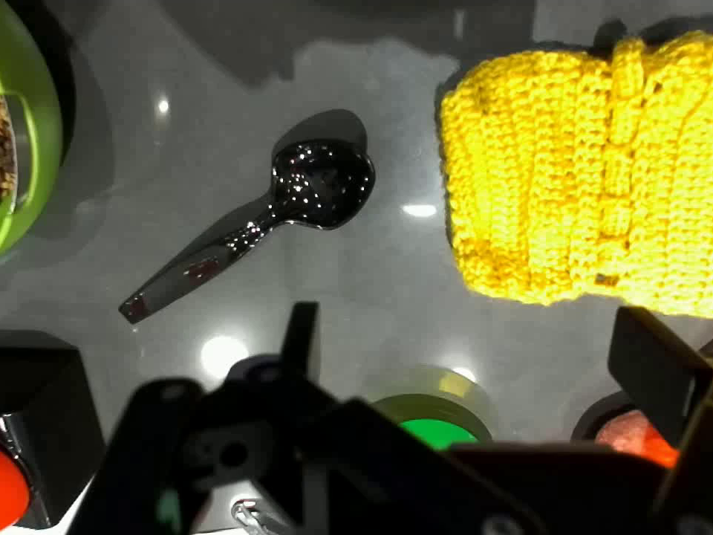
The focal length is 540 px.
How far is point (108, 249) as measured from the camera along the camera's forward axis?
380 mm

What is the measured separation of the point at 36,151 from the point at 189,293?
0.140 meters

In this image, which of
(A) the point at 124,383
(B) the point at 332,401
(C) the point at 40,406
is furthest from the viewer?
(A) the point at 124,383

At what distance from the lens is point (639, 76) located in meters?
0.278

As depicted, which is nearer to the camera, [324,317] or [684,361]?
[684,361]

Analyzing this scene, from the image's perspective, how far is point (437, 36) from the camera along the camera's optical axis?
30.1 cm

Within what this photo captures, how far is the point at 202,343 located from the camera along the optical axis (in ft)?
1.325

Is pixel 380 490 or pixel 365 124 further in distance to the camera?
pixel 365 124

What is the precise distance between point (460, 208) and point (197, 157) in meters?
0.167

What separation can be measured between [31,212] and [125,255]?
8.5 cm

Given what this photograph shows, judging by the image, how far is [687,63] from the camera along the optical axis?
0.270m

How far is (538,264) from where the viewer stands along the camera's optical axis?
0.330 metres

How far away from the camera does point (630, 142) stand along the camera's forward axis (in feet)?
0.968

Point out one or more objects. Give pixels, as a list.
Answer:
- round green plastic bowl (437, 432)

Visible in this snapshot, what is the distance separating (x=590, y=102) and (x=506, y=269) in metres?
0.104

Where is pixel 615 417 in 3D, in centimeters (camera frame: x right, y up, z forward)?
(18.8, -10.9, 39.1)

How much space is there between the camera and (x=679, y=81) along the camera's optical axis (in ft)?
0.900

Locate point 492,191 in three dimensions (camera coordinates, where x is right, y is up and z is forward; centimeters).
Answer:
(8.0, 4.5, 31.8)
